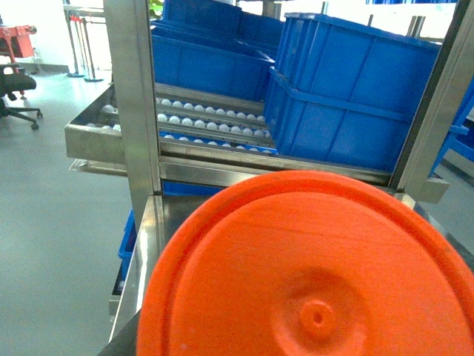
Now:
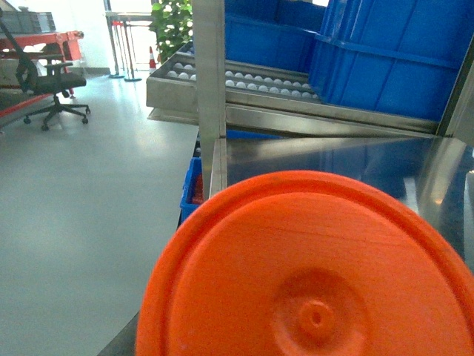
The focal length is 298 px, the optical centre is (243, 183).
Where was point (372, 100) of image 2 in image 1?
[323, 150]
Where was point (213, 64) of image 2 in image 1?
[141, 119]
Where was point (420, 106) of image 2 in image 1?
[373, 155]
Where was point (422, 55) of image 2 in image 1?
[374, 107]
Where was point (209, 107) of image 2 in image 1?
[140, 163]
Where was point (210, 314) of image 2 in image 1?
moved
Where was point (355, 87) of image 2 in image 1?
[306, 136]
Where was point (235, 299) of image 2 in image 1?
moved
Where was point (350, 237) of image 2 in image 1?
moved
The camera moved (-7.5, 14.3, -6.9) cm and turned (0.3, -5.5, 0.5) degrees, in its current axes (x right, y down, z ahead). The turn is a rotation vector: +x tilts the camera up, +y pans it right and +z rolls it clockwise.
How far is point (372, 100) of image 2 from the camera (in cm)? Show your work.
Match in image 1: (323, 150)
Lens distortion: small
With the camera's turn undone = (323, 150) rotated by (-0.3, 5.5, -0.5) degrees = (354, 150)
Disparity in y = 150 - 100 = 50 px
Pixels from centre = 150 - 183 = -33 px
Depth = (focal length * move down - pixels from centre * move ahead) / disparity = (298 * 14.3 - (-33) * (-6.9)) / 50 = (4261.4 - 227.7) / 50 = 4033.7 / 50 = 80.7 cm
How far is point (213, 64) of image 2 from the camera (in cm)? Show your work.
Match in image 1: (141, 119)
Lens distortion: small
With the camera's turn undone = (141, 119) rotated by (-0.3, 5.5, -0.5) degrees = (172, 123)
Disparity in y = 123 - 64 = 59 px
Pixels from centre = 123 - 183 = -60 px
Depth = (focal length * move down - pixels from centre * move ahead) / disparity = (298 * 14.3 - (-60) * (-6.9)) / 59 = (4261.4 - 414) / 59 = 3847.4 / 59 = 65.2 cm
